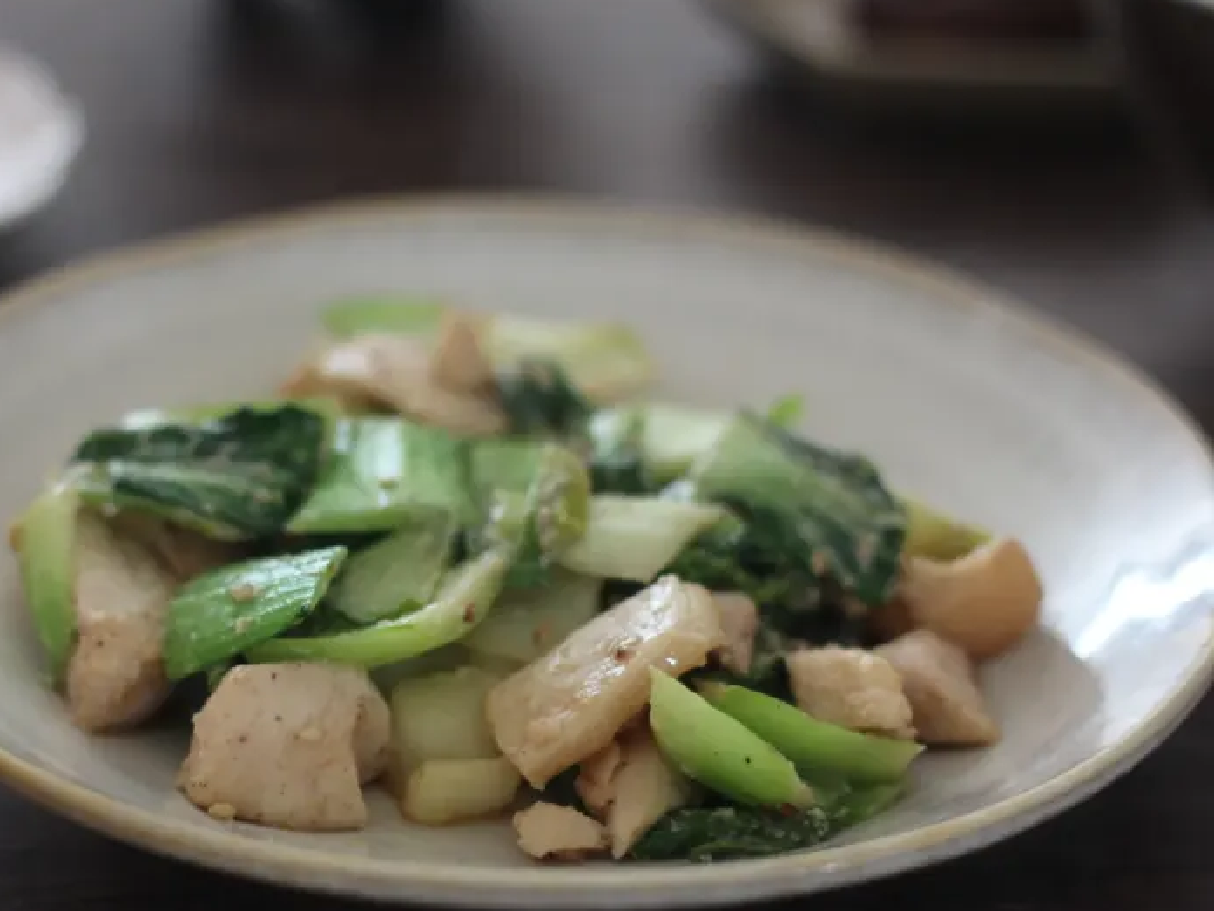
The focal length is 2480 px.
How long do you think the bok choy stir fry is in millimeters? Format: JSON
=> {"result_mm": 161}
